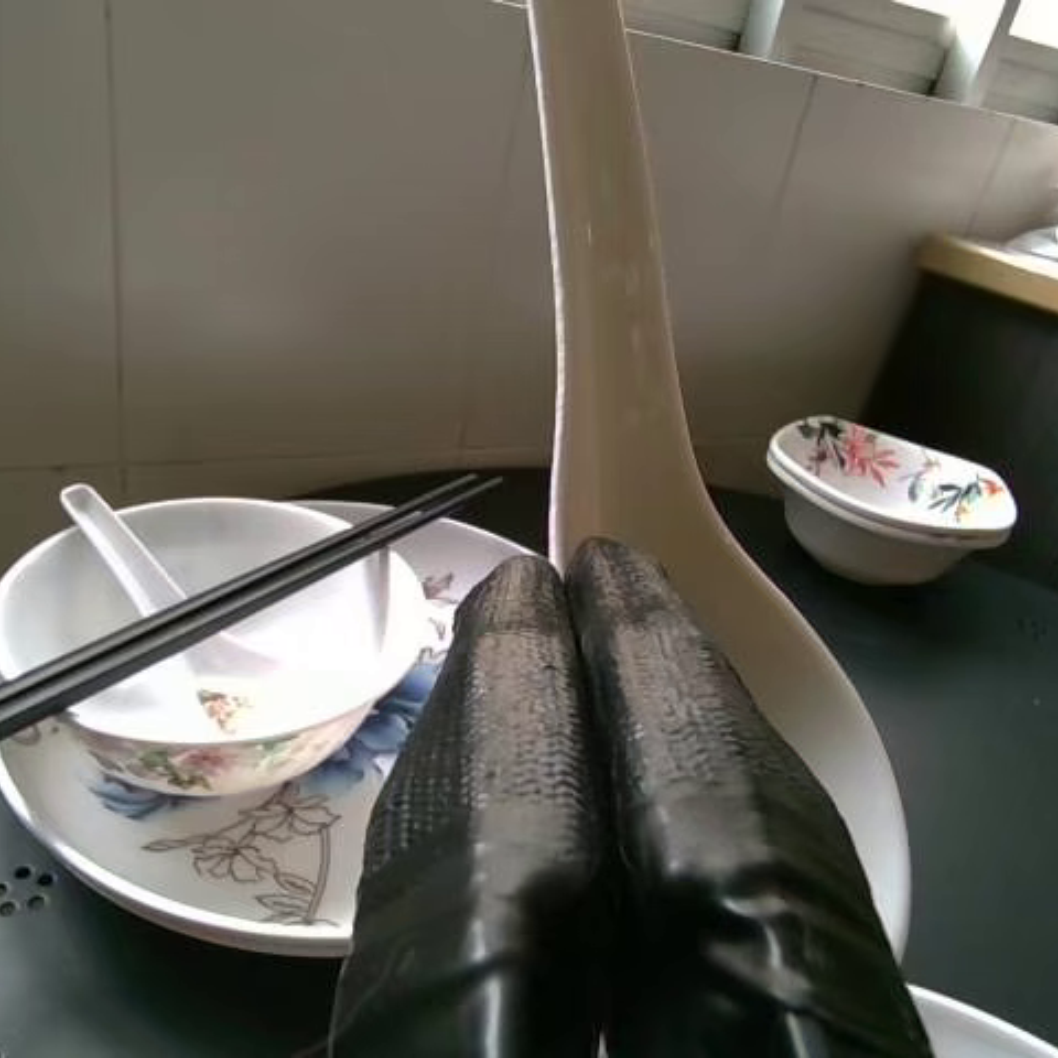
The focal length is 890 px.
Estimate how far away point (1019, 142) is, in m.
0.635
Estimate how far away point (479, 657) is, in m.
0.071
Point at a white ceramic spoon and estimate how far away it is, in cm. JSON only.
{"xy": [629, 486], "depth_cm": 12.2}
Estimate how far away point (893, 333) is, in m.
0.664
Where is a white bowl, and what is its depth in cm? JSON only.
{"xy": [884, 483], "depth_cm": 52.5}
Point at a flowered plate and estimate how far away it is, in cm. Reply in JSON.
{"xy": [252, 871], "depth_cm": 25.4}
